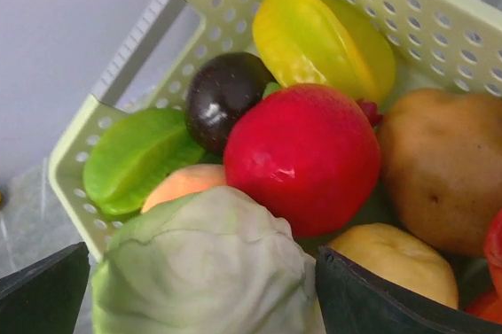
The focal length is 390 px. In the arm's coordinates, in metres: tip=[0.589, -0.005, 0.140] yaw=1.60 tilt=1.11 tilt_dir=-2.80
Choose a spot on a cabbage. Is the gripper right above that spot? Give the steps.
Cabbage: pixel (207, 324)
Going straight down, the gripper lands at: (198, 253)
Error right in the image ≈ 0.015 m
Error up in the image ≈ -0.022 m
Image right, in the arm's axes = (cos(yaw), sin(yaw)) = (cos(1.60), sin(1.60)) = (-0.029, 1.000)
Image up, in the arm's axes = (-sin(yaw), cos(yaw)) = (-1.000, -0.029)
Move = error right · image right + error up · image up = 0.015 · (-0.029, 1.000) + (-0.022) · (-1.000, -0.029) = (0.022, 0.016) m
Target = tip + move = (0.589, -0.005) + (0.022, 0.016) = (0.611, 0.011) m
Distance to move = √(0.022² + 0.016²) = 0.027 m
Lined up (within 0.02 m)? 0.027 ≥ 0.02, so no
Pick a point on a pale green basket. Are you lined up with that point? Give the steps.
Pale green basket: pixel (468, 50)
Going straight down, the gripper lands at: (198, 253)
Error right in the image ≈ 0.096 m
Error up in the image ≈ 0.084 m
Image right, in the arm's axes = (cos(yaw), sin(yaw)) = (cos(1.60), sin(1.60)) = (-0.029, 1.000)
Image up, in the arm's axes = (-sin(yaw), cos(yaw)) = (-1.000, -0.029)
Move = error right · image right + error up · image up = 0.096 · (-0.029, 1.000) + 0.084 · (-1.000, -0.029) = (-0.087, 0.094) m
Target = tip + move = (0.589, -0.005) + (-0.087, 0.094) = (0.502, 0.089) m
Distance to move = √((-0.087)² + 0.094²) = 0.128 m
Lined up (within 0.02 m)? 0.128 ≥ 0.02, so no
